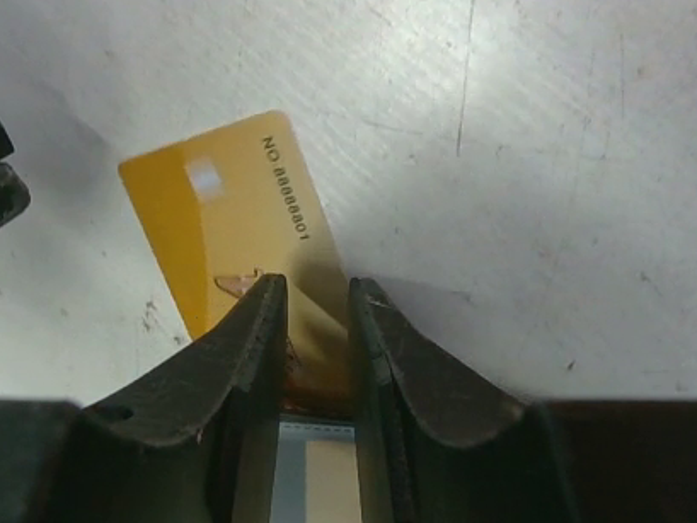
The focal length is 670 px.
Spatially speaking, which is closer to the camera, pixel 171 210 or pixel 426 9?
pixel 426 9

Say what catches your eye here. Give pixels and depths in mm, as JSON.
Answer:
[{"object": "gold card", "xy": [215, 210], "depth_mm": 160}]

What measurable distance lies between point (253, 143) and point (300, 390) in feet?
0.208

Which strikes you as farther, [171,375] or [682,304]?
[682,304]

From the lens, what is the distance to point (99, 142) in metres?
0.167

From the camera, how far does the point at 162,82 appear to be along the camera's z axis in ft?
0.495

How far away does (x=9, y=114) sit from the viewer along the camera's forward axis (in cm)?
17.8

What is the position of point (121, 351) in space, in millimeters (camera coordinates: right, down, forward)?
(-67, 27, 200)

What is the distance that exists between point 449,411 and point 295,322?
0.289 ft

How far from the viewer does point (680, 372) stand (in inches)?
5.05

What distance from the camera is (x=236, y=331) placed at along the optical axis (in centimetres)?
10.9

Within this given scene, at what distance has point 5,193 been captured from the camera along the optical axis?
0.459 feet

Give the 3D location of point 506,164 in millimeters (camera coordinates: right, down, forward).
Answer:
(30, -18, 125)

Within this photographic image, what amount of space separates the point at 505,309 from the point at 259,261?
0.058m

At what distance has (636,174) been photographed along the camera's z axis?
0.381ft

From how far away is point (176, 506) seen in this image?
5.3cm

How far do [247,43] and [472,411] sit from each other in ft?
0.305
